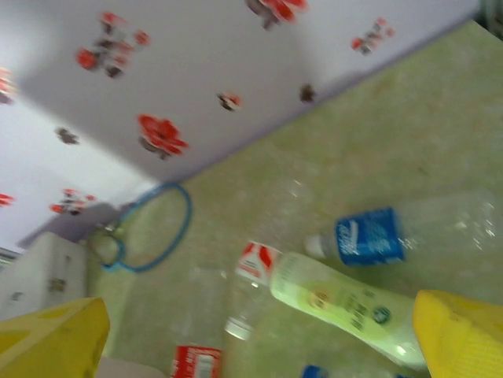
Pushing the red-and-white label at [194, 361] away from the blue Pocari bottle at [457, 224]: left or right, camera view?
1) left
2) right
1
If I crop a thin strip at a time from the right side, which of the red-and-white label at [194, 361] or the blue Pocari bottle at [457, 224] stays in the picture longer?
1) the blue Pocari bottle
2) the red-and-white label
2
